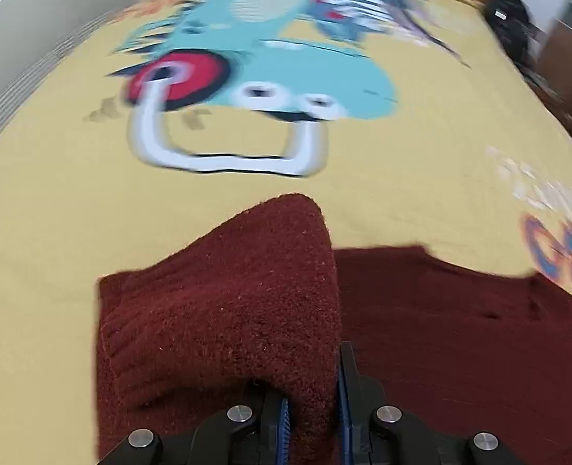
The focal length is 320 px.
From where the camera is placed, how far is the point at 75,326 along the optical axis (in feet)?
0.764

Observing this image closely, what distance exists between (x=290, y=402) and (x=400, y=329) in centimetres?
18.3

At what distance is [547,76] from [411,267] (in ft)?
6.207

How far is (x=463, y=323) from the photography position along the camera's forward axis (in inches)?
9.78

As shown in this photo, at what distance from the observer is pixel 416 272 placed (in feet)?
0.917

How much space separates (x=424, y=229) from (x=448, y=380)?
0.171 metres

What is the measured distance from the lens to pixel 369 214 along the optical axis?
13.31 inches

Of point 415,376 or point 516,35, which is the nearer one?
point 415,376

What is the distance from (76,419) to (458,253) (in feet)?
1.324

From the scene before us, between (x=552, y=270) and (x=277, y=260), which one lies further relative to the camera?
(x=552, y=270)

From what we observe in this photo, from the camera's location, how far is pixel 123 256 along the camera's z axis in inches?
10.97

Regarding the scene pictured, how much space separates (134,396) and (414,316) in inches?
8.66

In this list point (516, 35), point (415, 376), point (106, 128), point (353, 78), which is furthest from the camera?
point (516, 35)

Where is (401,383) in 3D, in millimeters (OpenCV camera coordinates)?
(86, 112, 214)

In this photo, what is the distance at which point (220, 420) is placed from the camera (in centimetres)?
6.7

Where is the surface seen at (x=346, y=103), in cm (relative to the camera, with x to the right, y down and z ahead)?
(9.0, -20.1, 46.9)

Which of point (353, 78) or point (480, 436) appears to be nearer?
point (480, 436)

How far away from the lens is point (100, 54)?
0.553m

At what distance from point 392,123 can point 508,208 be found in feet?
0.700

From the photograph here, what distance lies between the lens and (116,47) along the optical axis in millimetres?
566

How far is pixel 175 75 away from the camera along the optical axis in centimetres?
47.5

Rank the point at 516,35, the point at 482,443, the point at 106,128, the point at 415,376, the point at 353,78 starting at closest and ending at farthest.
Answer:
the point at 482,443 < the point at 415,376 < the point at 106,128 < the point at 353,78 < the point at 516,35

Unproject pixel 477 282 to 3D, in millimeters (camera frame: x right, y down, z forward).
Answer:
(199, 48, 294)
